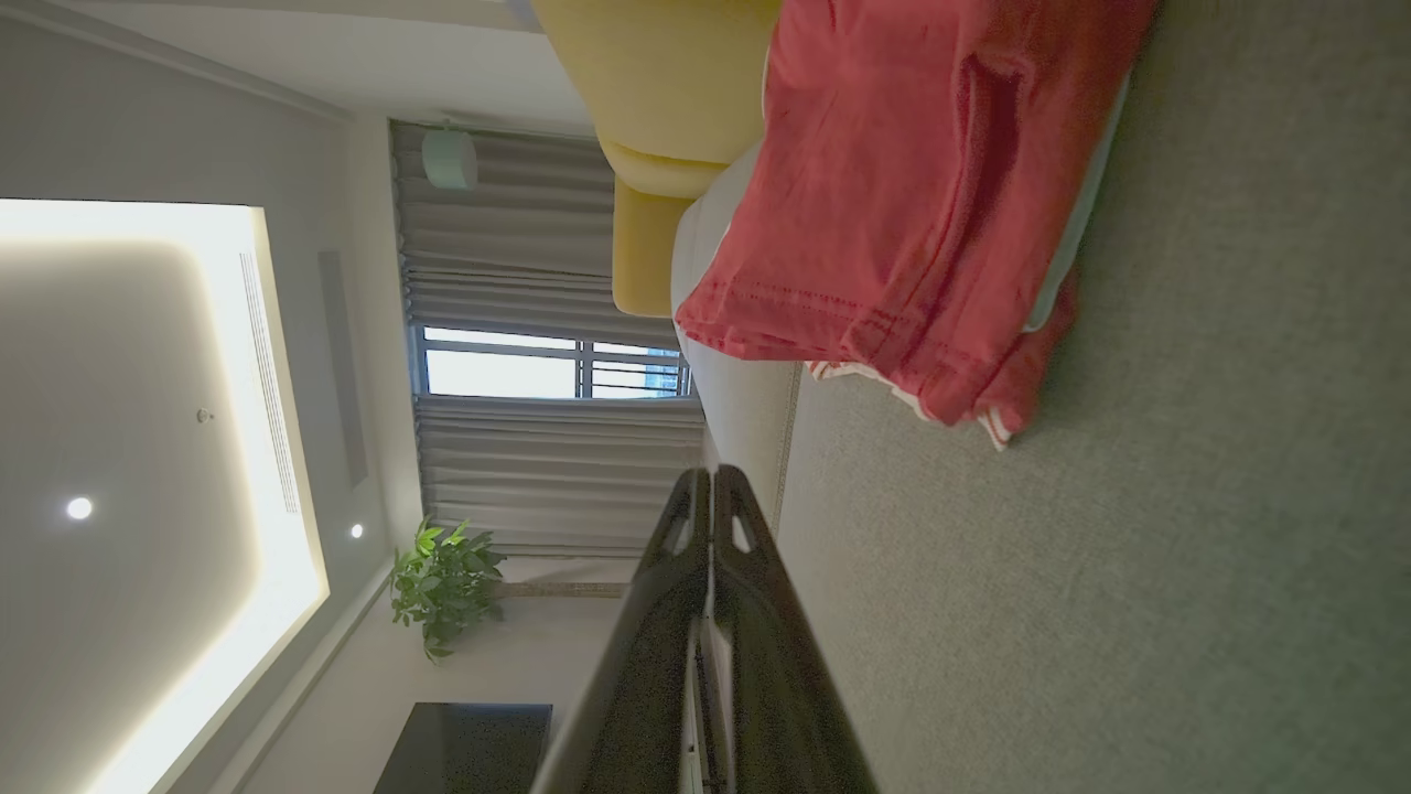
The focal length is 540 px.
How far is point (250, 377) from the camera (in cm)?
260.2
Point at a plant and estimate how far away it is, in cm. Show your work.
Position in the image: (443, 571)
Endpoints: (394, 615), (490, 551)
Size in pixels = √((490 - 394)² + (615 - 551)²) = 115 px
True size ≈ 70.3 cm
Depth = focal length · true size / size in pixels = 540 · 70.3 / 115 = 330.1 cm
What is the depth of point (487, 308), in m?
3.585
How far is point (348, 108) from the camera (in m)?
2.899
